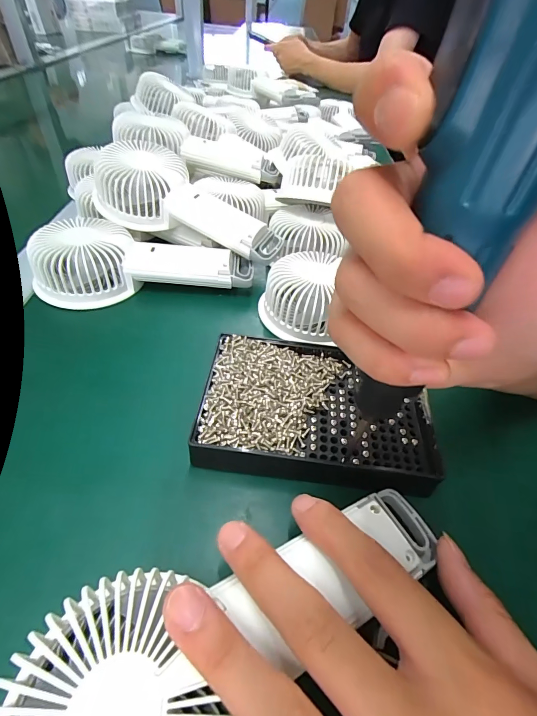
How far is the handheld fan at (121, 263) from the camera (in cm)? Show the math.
Opposite edges: (35, 293), (250, 262)
True size ~ 18.9 cm
Size in the image = sqrt((250 - 35)**2 + (293 - 262)**2) = 217 px
Focal length ~ 350 px
Distance = focal length * true size / size in the image = 350 * 18.9 / 217 = 30.5 cm
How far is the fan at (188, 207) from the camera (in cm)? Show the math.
Opposite edges: (94, 189), (282, 239)
True size ~ 17.9 cm
Size in the image = sqrt((282 - 94)**2 + (239 - 189)**2) = 195 px
Distance = focal length * true size / size in the image = 350 * 17.9 / 195 = 32.1 cm
